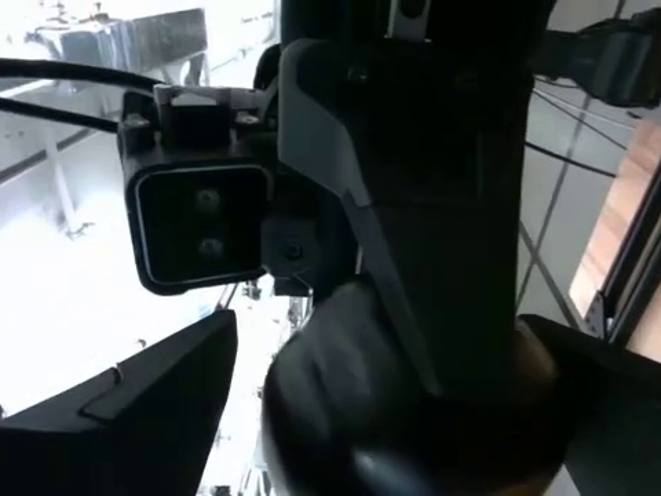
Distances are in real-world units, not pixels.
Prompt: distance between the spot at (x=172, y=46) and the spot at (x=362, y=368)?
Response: It comes to 140.2 in.

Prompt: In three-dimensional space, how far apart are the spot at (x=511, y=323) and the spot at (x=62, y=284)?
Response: 126.3 in or so.

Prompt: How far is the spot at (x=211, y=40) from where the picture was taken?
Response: I'd say 144.2 in.

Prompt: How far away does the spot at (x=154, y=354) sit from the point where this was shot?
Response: Approximately 3.1 in.

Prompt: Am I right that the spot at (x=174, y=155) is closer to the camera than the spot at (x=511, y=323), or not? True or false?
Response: false

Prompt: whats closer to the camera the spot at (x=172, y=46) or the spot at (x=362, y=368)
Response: The spot at (x=362, y=368) is nearer the lens.

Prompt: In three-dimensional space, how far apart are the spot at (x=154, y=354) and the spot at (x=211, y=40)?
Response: I get 160.8 in.

